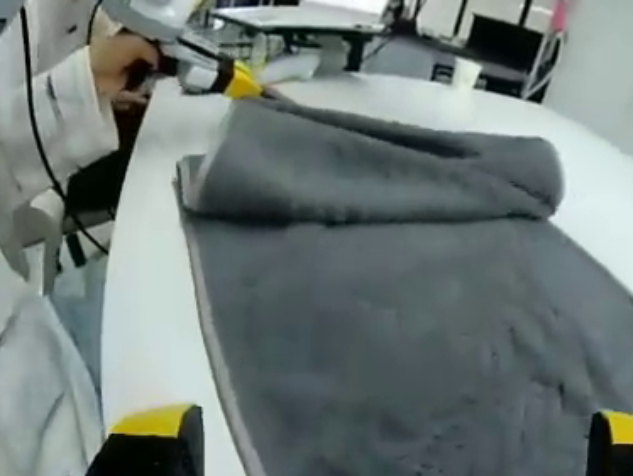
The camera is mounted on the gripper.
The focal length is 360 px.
Q: what is distance of the dark grey towel at pixel (417, 337) to the camera
Answer in millimeters.
A: 190
Q: When you look at this picture and think about how far things are from the camera, which would you say is nearer, point (154, 188) or point (422, 393)?
A: point (422, 393)
Q: How far is point (535, 373) from me, looking through this camera (millimeters)?
A: 170
Q: How far is point (630, 22) from where the picture was taken (millimeters)?
A: 1467
Q: Pick the farther one: point (300, 407) or point (423, 48).
A: point (423, 48)
